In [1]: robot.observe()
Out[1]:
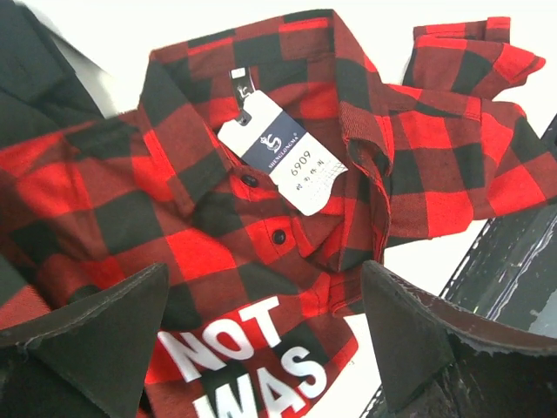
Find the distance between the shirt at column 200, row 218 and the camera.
about 25 centimeters

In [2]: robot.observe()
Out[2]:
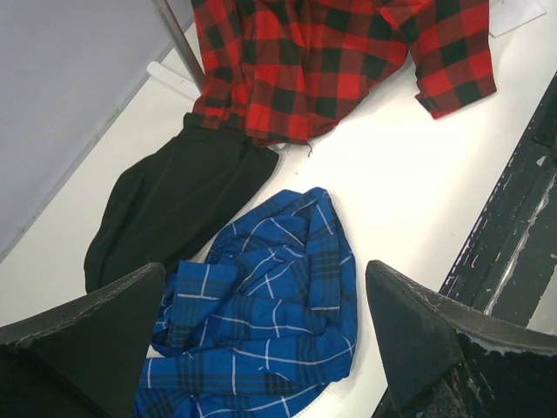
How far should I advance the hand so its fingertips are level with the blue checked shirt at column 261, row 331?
about 12 centimeters

